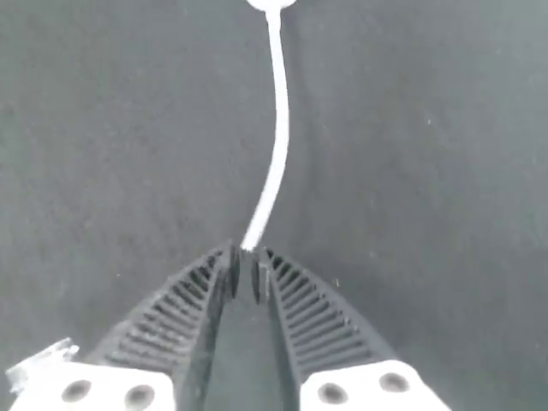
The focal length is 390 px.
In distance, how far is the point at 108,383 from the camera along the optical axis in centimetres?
7.5

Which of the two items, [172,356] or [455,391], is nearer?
[172,356]

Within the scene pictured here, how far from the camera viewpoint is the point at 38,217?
0.138 meters

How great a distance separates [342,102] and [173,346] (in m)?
0.112

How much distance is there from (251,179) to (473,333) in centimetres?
10.5

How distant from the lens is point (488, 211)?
0.157 metres

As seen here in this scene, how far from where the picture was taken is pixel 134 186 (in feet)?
0.470

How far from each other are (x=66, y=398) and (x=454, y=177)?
0.487ft

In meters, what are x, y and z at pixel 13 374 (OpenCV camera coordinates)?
(-0.087, 0.059, 0.132)

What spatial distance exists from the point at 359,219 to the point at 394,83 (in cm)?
5.8

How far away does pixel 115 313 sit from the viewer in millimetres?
138

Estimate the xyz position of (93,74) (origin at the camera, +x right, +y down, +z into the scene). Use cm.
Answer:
(-6.6, -4.7, 14.7)

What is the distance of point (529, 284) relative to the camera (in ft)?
0.511

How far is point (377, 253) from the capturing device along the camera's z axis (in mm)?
151

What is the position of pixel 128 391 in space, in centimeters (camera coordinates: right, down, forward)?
(-2.6, 3.6, 7.3)

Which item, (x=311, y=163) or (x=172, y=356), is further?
(x=311, y=163)

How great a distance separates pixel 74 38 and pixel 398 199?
139 mm

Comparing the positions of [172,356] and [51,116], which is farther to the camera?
[51,116]

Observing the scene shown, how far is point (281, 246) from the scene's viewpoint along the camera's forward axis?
0.482ft

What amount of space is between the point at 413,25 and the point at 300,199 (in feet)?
0.292

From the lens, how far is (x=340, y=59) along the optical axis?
158mm
